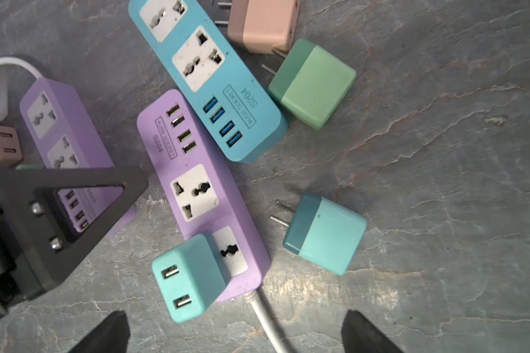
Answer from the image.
Suppose this photo were printed on window glass so it reads correctly from indoors. Seen from outdoors, is the teal cube-shaped USB plug to the right or left of the mint-green cube adapter at [312, 84]? Answer: right
In standard pixel coordinates, does the teal cube-shaped USB plug have a smaller x-coordinate than the mint-green cube adapter at [312, 84]? Answer: yes
